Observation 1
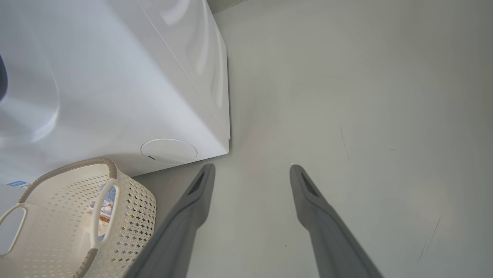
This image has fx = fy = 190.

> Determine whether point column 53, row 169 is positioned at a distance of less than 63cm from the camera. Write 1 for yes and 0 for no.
1
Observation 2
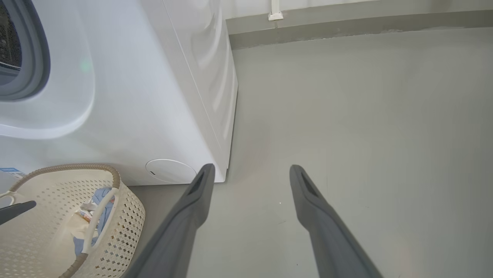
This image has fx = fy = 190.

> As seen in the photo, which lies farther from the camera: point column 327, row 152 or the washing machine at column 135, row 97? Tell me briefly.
That's point column 327, row 152.
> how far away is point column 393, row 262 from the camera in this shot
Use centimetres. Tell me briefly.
I'd estimate 30.0cm.
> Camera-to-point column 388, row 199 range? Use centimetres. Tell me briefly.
Close to 36.0cm.
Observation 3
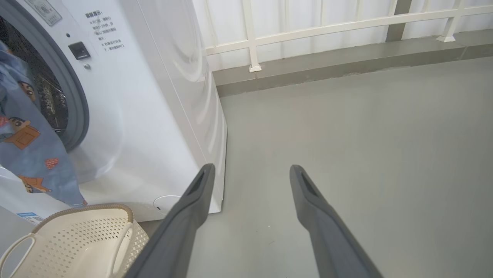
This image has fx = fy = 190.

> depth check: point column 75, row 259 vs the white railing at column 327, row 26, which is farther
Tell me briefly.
It's the white railing at column 327, row 26.
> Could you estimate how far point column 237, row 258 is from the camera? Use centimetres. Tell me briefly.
About 42.5cm from the camera.
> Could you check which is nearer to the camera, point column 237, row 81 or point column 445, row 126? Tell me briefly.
I'd say point column 445, row 126.
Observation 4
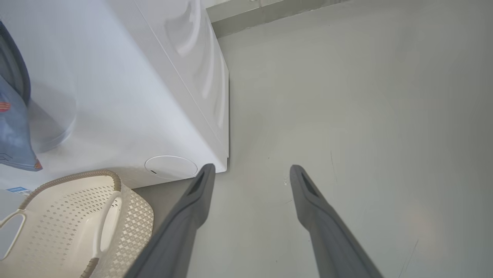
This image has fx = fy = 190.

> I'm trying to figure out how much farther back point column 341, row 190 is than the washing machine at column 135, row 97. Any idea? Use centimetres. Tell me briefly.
Looks like 10.6cm.
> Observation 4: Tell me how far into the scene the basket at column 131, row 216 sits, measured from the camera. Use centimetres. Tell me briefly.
34.5cm or so.
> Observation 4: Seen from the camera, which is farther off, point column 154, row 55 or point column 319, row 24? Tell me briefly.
Looks like point column 319, row 24.
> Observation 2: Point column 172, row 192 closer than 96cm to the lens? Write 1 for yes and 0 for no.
1
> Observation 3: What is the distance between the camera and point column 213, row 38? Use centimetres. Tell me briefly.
Somewhere near 89.4cm.
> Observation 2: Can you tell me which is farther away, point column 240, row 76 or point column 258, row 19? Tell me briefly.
Point column 258, row 19 is farther.
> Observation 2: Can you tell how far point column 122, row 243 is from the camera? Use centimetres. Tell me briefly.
Looks like 33.1cm.
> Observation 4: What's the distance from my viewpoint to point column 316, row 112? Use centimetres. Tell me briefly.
Estimated at 45.9cm.
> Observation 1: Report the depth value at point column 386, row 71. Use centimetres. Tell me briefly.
Roughly 38.1cm from the viewpoint.
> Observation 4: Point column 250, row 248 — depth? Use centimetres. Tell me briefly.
Its depth is about 33.8cm.
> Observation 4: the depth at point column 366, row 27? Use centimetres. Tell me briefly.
Close to 58.5cm.
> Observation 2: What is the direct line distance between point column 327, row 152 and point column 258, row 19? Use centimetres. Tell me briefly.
Roughly 71.4cm.
